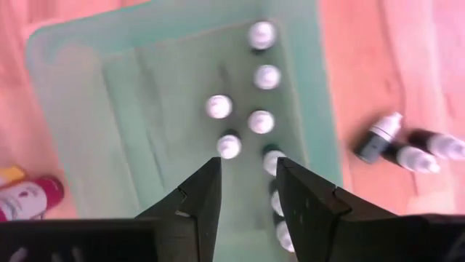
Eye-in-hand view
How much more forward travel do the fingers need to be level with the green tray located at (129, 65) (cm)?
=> 12.4 centimetres
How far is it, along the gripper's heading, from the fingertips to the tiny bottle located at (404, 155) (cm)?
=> 7.0 centimetres
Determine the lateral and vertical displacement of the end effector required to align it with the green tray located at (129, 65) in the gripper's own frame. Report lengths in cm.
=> 10.3 centimetres to the left and 3.5 centimetres up
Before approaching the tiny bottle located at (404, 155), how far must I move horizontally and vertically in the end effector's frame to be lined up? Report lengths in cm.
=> 12.6 centimetres to the right and 2.8 centimetres down
